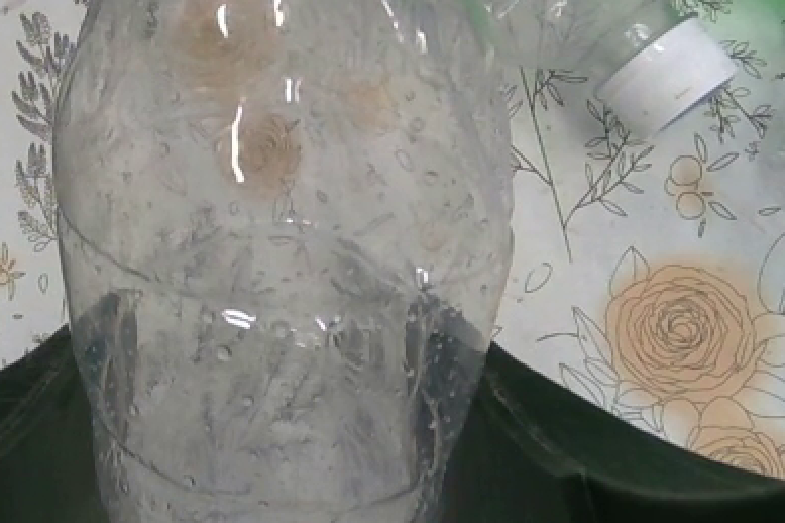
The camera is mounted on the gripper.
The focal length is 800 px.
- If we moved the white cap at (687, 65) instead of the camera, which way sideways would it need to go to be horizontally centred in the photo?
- left
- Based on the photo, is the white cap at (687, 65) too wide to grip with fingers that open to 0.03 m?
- no
